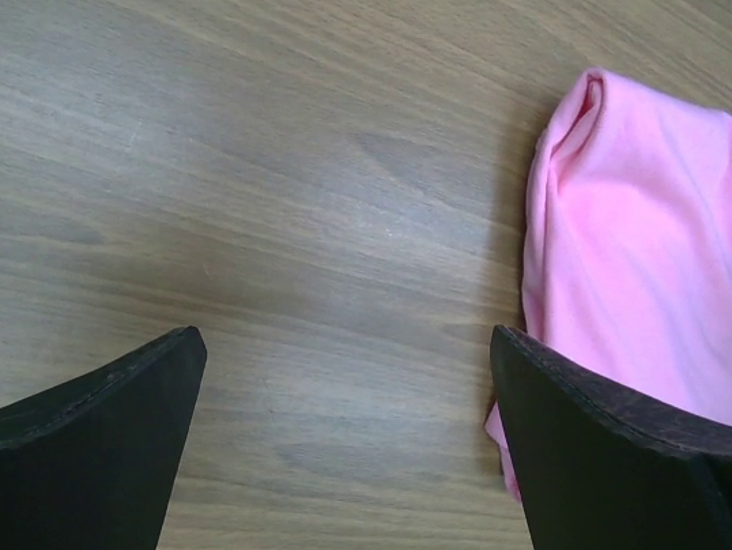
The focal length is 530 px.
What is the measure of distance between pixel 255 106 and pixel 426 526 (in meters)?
0.21

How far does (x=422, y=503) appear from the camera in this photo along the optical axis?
253mm

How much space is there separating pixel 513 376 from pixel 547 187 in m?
0.13

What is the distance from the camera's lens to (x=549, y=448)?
0.352 ft

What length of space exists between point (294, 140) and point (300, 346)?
8.4cm

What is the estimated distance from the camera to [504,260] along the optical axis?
25.4cm

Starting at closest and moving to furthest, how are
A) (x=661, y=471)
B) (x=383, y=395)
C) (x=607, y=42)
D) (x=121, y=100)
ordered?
(x=661, y=471), (x=121, y=100), (x=383, y=395), (x=607, y=42)

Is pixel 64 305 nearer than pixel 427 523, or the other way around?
pixel 64 305

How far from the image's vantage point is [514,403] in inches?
5.14

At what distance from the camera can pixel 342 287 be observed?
226mm

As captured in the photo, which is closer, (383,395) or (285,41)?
(285,41)

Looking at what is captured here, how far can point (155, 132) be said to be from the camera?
0.19 m

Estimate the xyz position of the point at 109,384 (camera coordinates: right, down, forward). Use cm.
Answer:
(-4.9, 2.1, 10.1)

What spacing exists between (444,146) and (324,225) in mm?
65

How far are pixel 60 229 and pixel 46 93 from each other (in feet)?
0.15

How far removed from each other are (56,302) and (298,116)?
0.11m

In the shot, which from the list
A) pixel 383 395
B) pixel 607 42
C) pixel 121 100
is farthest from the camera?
pixel 607 42

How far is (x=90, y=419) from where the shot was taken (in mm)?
91

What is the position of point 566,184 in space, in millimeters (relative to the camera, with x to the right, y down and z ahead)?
(92, -41, 243)

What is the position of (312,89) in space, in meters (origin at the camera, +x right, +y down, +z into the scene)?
(-0.021, -0.074, 0.212)

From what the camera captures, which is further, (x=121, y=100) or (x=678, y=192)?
(x=678, y=192)

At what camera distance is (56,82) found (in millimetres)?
180

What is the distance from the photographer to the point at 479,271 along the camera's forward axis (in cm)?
25.0
